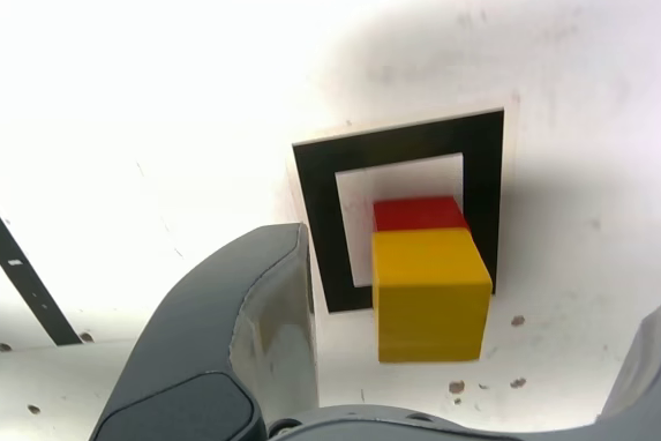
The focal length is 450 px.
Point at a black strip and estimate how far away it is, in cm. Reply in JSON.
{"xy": [0, 253], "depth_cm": 26.4}
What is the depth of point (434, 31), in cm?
18.5
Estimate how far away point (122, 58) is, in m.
0.199
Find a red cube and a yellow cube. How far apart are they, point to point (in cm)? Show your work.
Red cube: at (418, 211), depth ≈ 21.7 cm
Yellow cube: at (430, 293), depth ≈ 16.6 cm
Gap in the image plane ≈ 3.8 cm
Depth gap = 21.7 - 16.6 = 5.1 cm
Straight-line distance = √(gap in the image plane² + depth gap²) = √(3.8² + 5.1²) = 6.4 cm
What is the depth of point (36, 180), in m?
0.236
